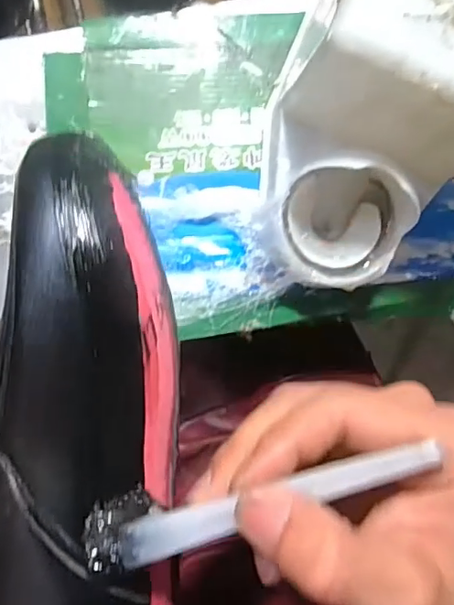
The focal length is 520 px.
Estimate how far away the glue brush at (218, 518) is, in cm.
19.4
